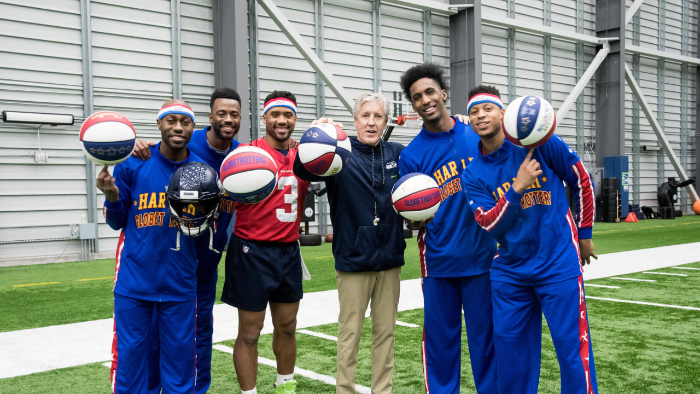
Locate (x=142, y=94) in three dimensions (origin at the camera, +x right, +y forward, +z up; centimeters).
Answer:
(-482, 1327, 237)

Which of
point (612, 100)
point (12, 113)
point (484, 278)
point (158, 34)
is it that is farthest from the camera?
point (612, 100)

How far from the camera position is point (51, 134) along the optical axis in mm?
12109

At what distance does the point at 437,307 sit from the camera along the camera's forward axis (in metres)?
3.61

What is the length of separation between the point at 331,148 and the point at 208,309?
62.1 inches

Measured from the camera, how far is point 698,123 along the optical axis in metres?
27.2

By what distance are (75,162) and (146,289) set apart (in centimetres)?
1035

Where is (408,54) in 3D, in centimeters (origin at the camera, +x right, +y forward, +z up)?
(187, 1814, 451)

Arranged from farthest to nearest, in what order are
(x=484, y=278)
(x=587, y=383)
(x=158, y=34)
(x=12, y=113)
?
(x=158, y=34) > (x=12, y=113) > (x=484, y=278) > (x=587, y=383)

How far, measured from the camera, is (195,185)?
3342 mm

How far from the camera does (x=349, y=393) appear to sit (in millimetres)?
3670

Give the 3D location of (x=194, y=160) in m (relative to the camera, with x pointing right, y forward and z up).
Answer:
(-1.01, 3.71, 0.24)

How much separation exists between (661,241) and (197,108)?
12027 mm

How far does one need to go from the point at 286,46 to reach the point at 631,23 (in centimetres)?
1675

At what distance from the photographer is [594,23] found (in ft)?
78.3

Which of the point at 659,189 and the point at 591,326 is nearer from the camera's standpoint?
the point at 591,326

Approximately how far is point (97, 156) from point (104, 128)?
0.53 ft

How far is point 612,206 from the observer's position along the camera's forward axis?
855 inches

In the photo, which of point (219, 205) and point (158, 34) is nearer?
point (219, 205)

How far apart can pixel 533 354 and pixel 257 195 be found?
188 centimetres

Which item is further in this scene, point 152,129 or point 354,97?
point 354,97

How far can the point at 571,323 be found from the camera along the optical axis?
9.99 feet

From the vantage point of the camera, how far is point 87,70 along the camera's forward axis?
1241 cm
